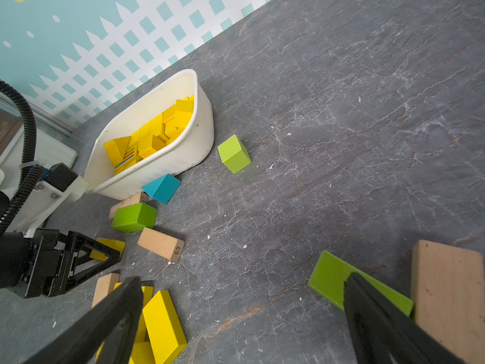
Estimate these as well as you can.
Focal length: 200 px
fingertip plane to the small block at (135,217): 17.5 cm
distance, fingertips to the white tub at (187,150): 22.1 cm
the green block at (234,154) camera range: 25.5 cm
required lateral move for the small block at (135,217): Left
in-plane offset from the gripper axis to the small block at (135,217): Left 15.4 cm and down 9.4 cm
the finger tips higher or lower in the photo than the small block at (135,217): Lower
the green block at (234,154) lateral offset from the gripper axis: Left 1.0 cm
